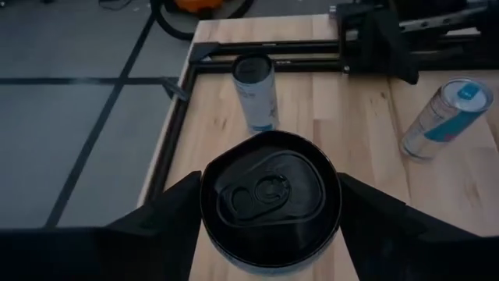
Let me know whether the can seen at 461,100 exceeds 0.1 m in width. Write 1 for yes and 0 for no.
0

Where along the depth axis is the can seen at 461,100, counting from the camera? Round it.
approx. 0.29 m

